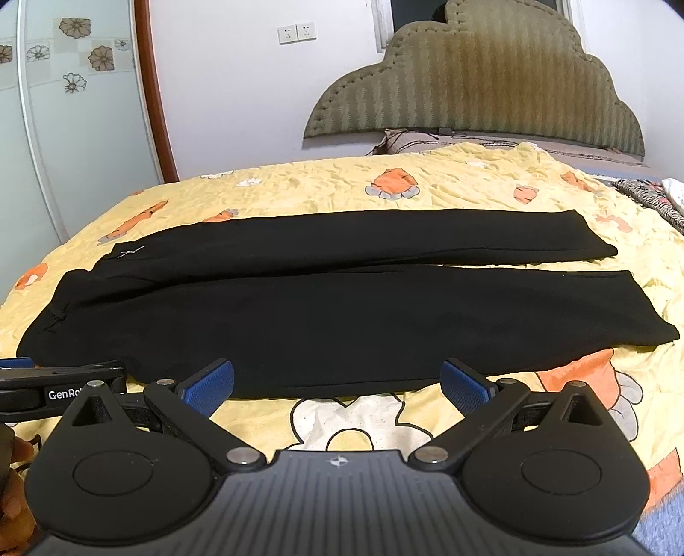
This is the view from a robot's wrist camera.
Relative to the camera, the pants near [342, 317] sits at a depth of 26.3 cm.
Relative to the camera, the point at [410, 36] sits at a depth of 114.4 cm.
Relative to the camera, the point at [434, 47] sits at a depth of 116.7 cm.
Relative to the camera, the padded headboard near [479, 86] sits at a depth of 126.5 cm.
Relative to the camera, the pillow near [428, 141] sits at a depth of 113.9 cm.
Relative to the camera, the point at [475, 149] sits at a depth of 82.1 cm.
